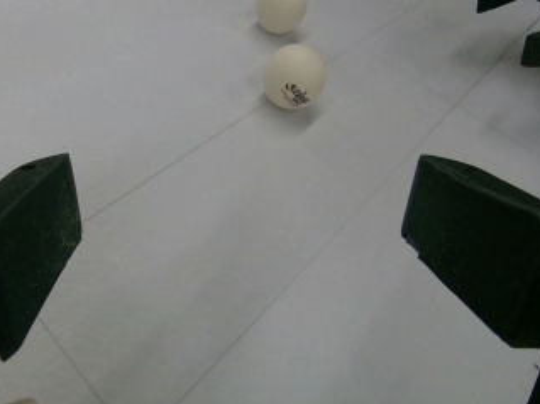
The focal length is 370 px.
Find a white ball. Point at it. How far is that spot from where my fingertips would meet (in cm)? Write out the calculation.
Where the fingertips would meet: at (234, 187), depth ≈ 10.8 cm
White ball: at (293, 71), depth ≈ 21.9 cm
Ahead = object depth - fingertip depth = 21.9 - 10.8 = 11.1 cm
Right of the fingertips ≈ 4.1 cm
Down from the fingertips ≈ -7.4 cm
Total distance = √(ahead² + right² + down²) = √(11.1² + 4.1² + (-7.4)²) = 14.0 cm
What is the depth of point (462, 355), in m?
0.171
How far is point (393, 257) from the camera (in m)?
0.195
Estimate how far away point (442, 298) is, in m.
0.186
